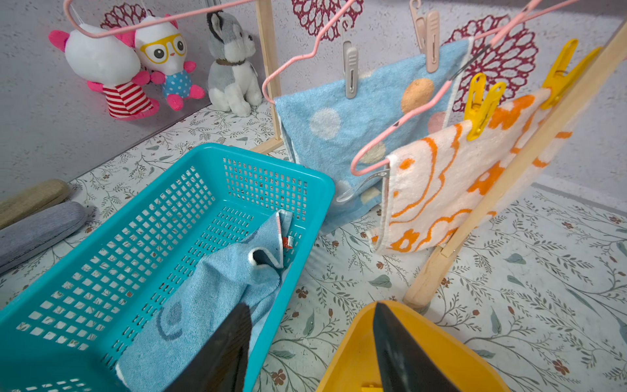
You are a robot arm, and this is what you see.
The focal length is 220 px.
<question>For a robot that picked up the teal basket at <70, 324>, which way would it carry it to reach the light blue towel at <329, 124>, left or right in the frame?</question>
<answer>right</answer>
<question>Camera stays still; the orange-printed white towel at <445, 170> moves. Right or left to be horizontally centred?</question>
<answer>left</answer>
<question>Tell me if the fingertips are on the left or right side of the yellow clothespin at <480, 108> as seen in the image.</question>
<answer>left</answer>
